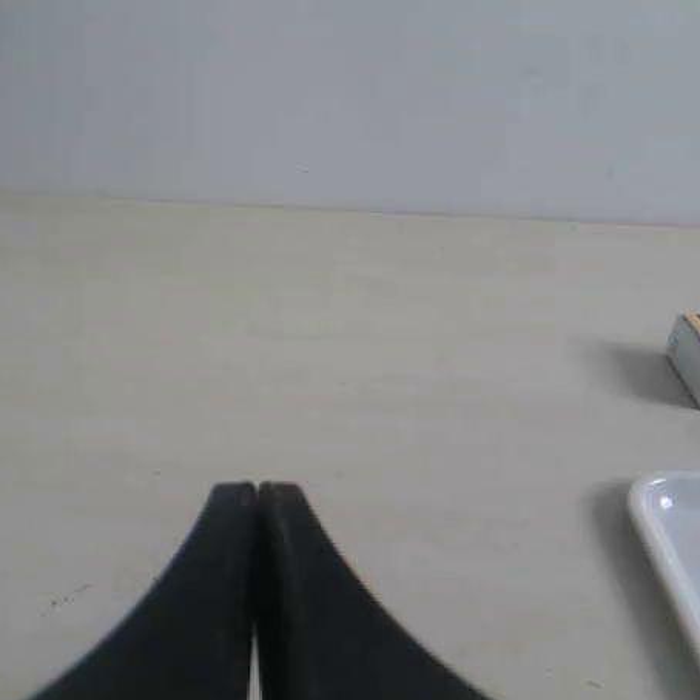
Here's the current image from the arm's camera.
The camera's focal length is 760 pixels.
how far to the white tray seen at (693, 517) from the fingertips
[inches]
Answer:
Approx. 12.7 inches
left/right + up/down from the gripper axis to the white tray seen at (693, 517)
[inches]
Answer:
Right: 8.1 inches; down: 5.4 inches
